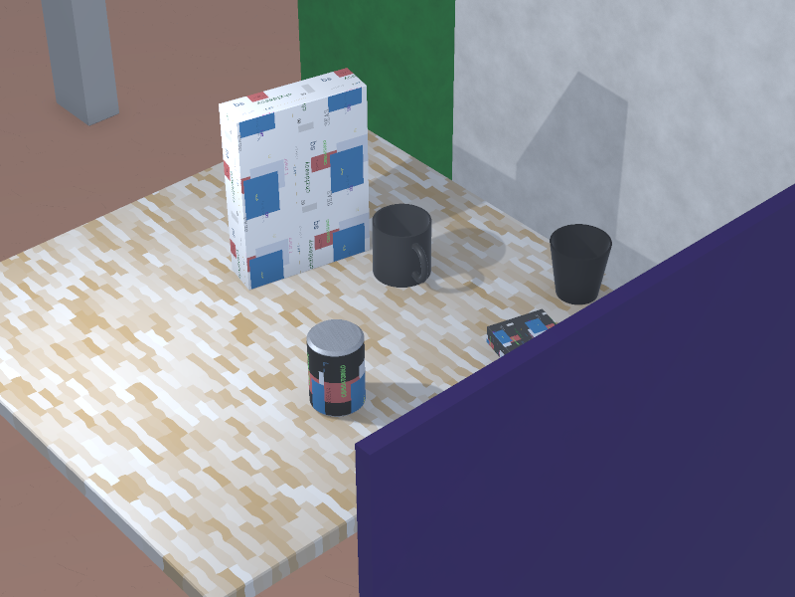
Please determine whether the box at pixel 296,176 is closer to the camera than the surface at 97,582. -> yes
Find the depth of the mug at pixel 401,245. Use a full sentence. -> The mug at pixel 401,245 sits 232 cm from the camera.
How much is the distance from the surface at 381,159 to the box at pixel 296,176? Use a full sentence. -> A straight line from the surface at 381,159 to the box at pixel 296,176 would be 36 cm long.
Tell me the distance between the camera and the can at pixel 336,367. Use a full sentence. -> The camera sees the can at pixel 336,367 at a depth of 209 cm.
